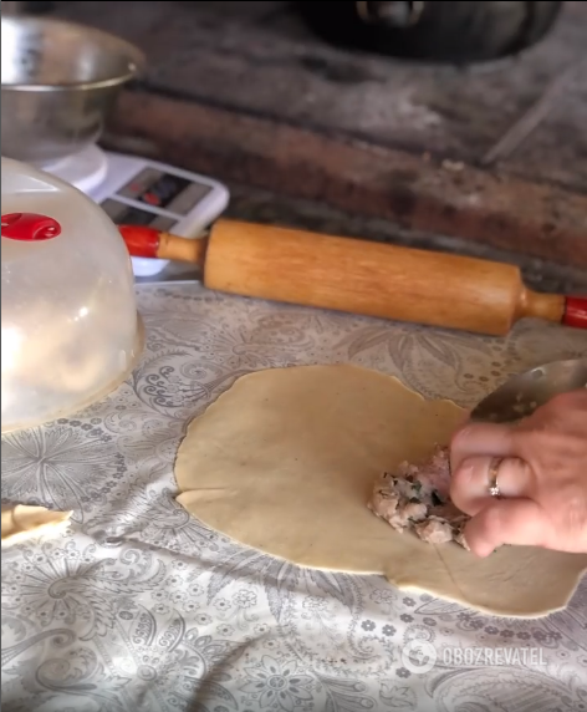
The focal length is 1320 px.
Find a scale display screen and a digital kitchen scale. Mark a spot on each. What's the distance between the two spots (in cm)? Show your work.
Scale display screen: pixel (164, 191), depth ≈ 109.1 cm
Digital kitchen scale: pixel (144, 194), depth ≈ 107.9 cm
Difference across the image ≈ 1.6 cm
Depth difference = 109.1 − 107.9 = 1.2 cm
Straight-line distance = √(difference across the image² + depth difference²) = √(1.6² + 1.2²) = 2.0 cm
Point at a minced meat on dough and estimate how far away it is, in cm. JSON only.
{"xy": [420, 501], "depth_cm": 80.9}
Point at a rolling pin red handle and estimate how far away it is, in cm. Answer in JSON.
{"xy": [162, 245], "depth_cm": 97.7}
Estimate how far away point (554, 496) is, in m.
0.750
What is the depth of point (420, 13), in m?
1.291
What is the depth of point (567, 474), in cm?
75.3
